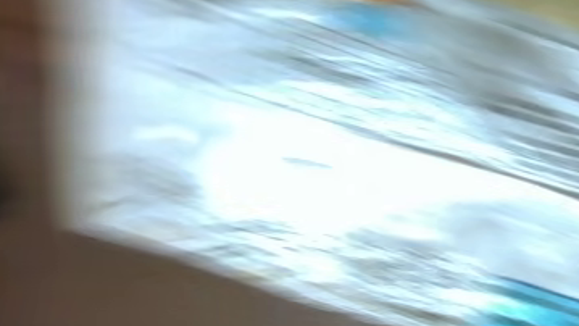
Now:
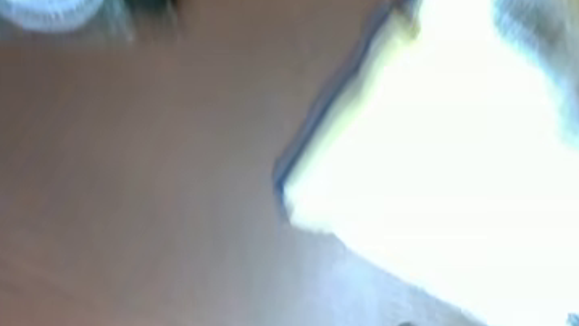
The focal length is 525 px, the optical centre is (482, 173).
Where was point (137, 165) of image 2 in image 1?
[48, 311]
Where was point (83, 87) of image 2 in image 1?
out of view
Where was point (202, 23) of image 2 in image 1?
[18, 183]
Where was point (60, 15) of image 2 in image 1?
out of view
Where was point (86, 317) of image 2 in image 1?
out of view
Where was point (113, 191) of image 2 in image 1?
out of view
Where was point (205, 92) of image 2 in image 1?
[58, 239]
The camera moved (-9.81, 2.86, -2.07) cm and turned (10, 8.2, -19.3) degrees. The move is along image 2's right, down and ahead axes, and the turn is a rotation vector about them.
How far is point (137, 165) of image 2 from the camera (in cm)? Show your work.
In image 1: (48, 311)
Lens distortion: too large to triangulate
Depth by eye: about 21.3 cm
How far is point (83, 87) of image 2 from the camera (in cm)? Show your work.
In image 1: out of view, so can't triangulate
Depth by eye: about 20.8 cm
